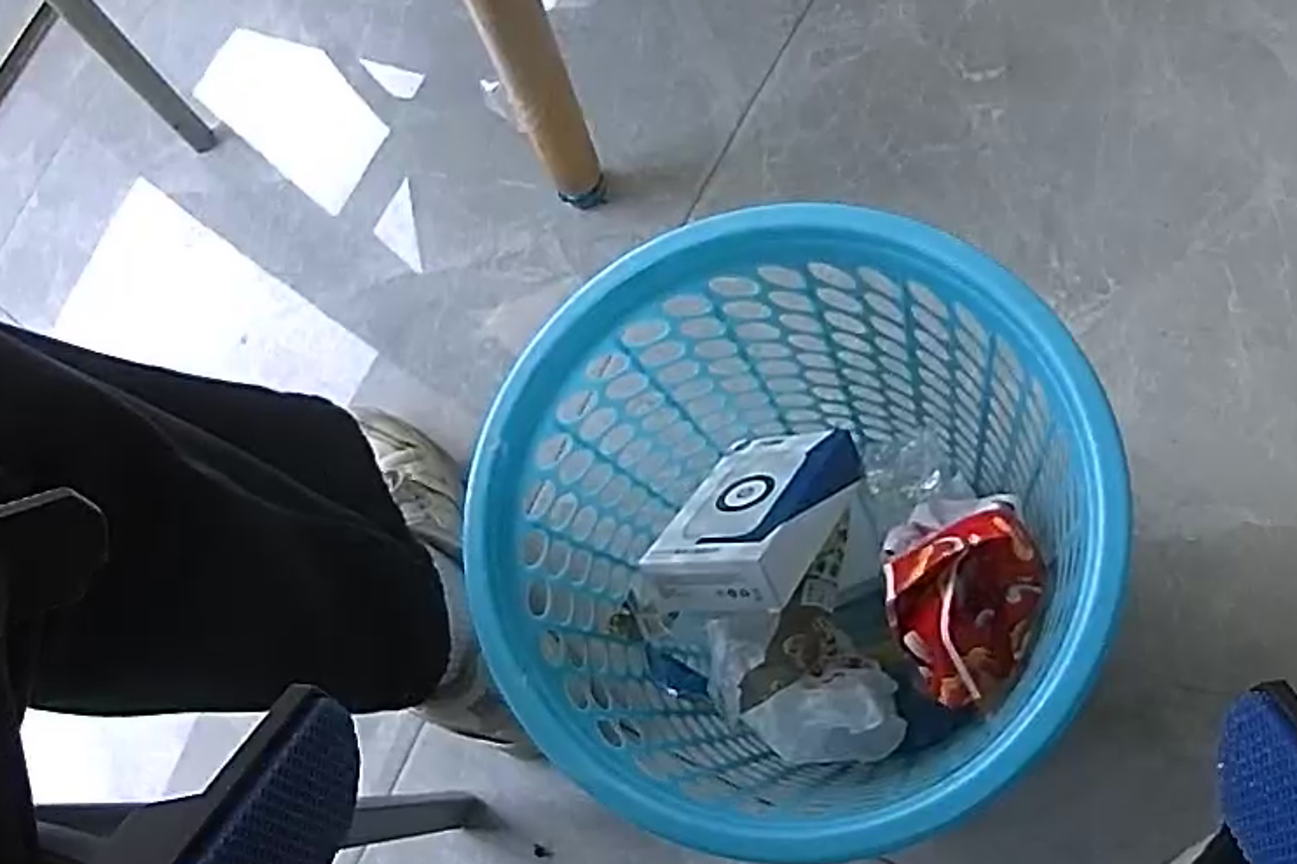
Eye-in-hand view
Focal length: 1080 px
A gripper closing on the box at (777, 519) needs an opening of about 4.4 inches.
